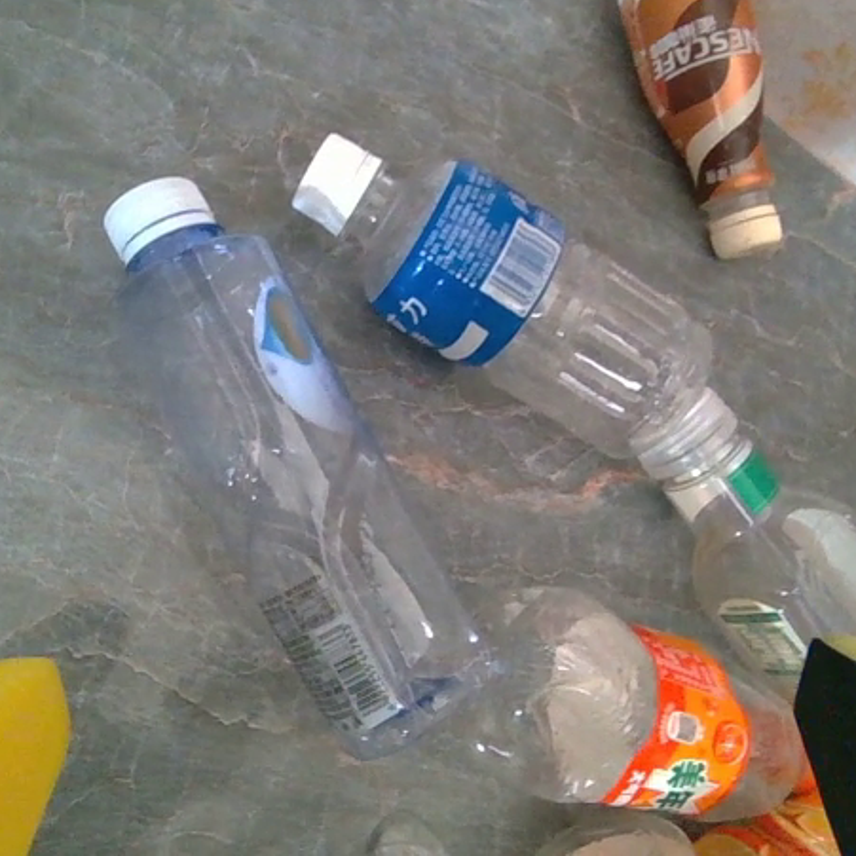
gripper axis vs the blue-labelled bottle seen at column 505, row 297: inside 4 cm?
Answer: Yes
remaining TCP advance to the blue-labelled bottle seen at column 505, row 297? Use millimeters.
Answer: 171 mm
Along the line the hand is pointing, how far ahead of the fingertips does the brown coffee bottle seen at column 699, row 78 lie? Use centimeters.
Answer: 32.2 cm
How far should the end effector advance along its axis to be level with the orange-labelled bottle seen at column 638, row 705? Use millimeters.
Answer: 95 mm
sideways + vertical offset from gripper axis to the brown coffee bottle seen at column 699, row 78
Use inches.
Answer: Right by 5.1 in and up by 2.2 in
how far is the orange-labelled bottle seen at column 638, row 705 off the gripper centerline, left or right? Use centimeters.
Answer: Right by 6.4 cm
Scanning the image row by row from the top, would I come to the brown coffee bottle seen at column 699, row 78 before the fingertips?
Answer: Yes
